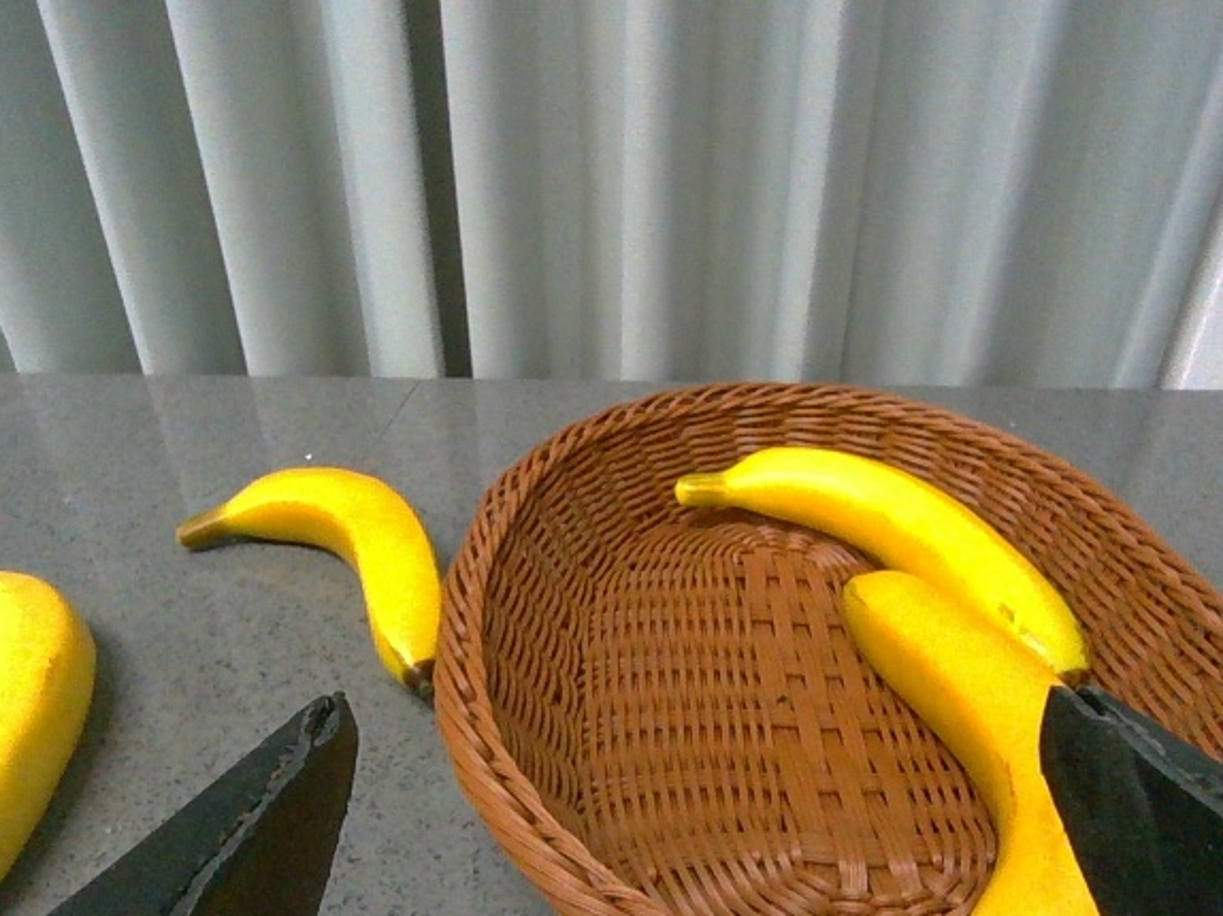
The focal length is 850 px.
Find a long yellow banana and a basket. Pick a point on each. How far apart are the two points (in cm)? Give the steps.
Long yellow banana: pixel (866, 501), depth ≈ 38.4 cm
Basket: pixel (672, 733), depth ≈ 30.1 cm
Offset in the image plane ≈ 12.7 cm
Depth offset = 38.4 − 30.1 = 8.3 cm
Total distance = √(offset in the image plane² + depth offset²) = √(12.7² + 8.3²) = 15.2 cm
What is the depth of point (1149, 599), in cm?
29.7
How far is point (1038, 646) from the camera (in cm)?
29.4
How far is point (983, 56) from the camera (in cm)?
54.8
